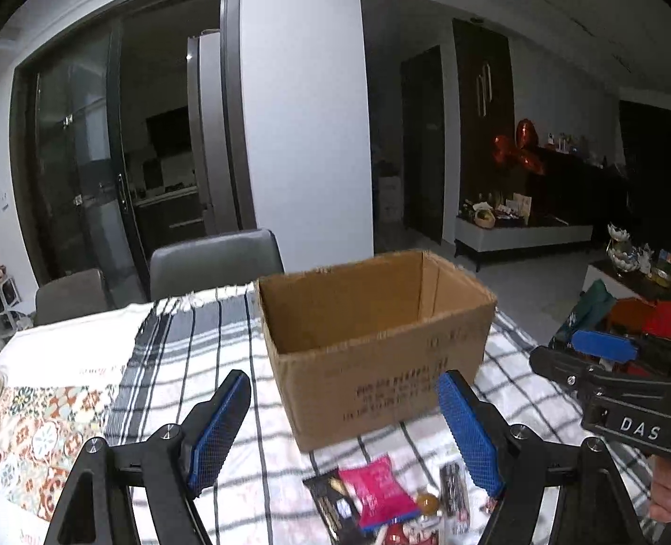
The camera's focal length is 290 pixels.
Straight-line distance, the tabletop @ x=263, y=505 to the cardboard box @ x=385, y=354? In m, please. Just the number. 0.20
Is the cardboard box @ x=385, y=354 at less than 0.2 meters from the camera? Write 1 for yes and 0 for no. 0
If I'm looking through this camera, how far away is the point at x=166, y=157? In m, please. Just the number. 3.05
what's the gap in depth from the point at x=542, y=369 to the point at x=258, y=480
In m, please. Just the number. 0.11
